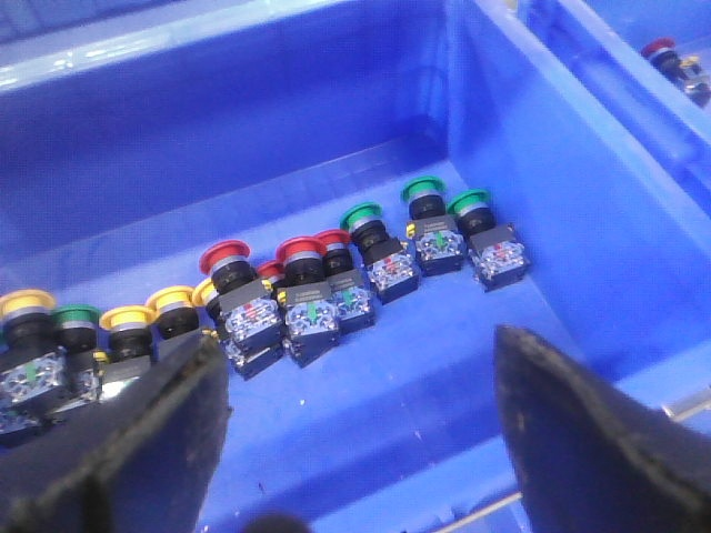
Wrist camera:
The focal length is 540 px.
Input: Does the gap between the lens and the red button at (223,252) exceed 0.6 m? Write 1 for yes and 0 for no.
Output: 0
